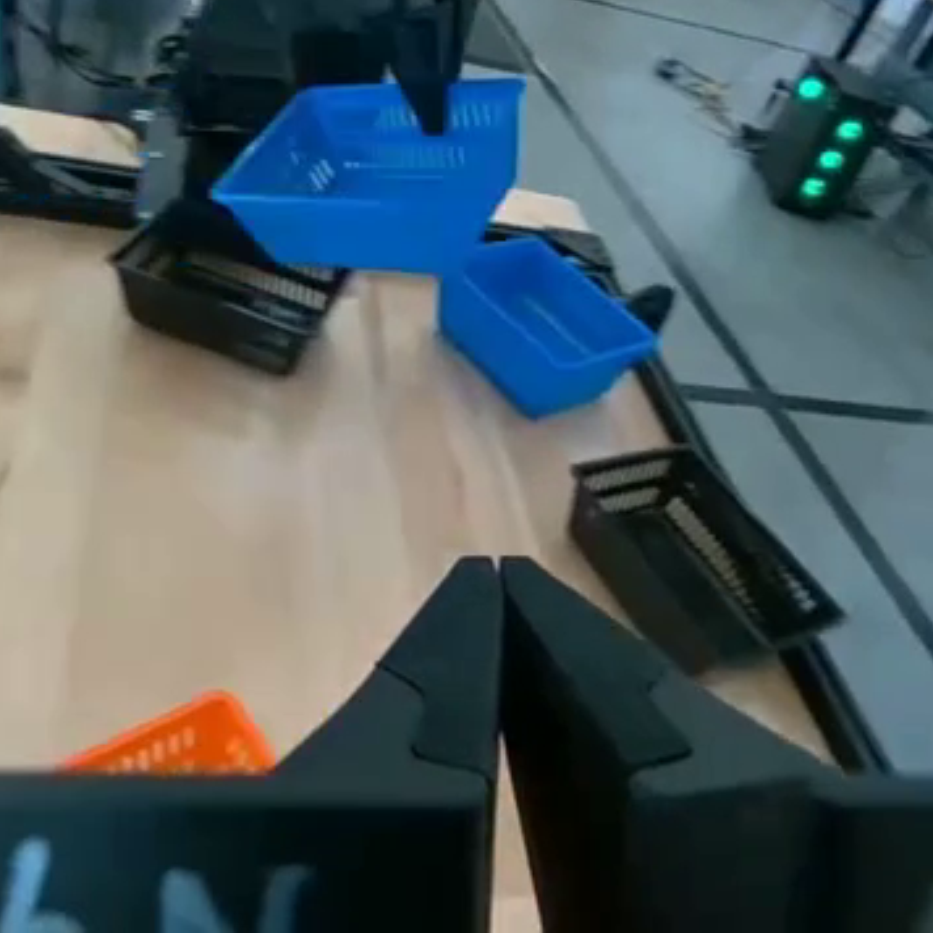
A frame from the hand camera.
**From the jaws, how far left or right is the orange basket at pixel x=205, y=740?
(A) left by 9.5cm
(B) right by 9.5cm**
A

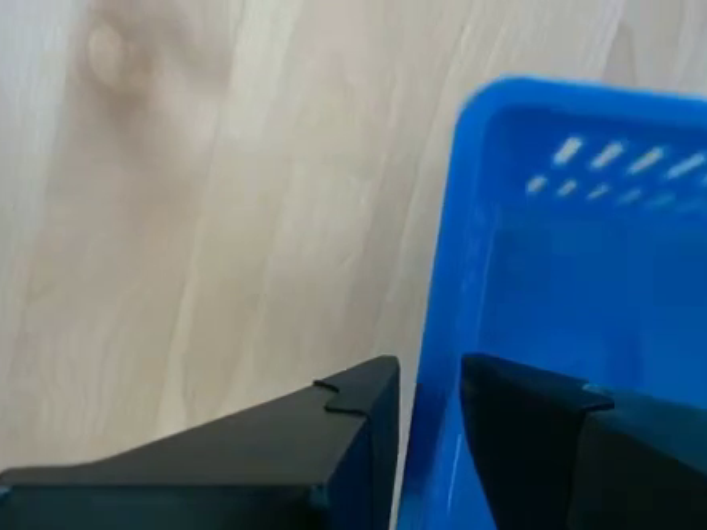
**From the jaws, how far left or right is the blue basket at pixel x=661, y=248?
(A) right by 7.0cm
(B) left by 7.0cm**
A

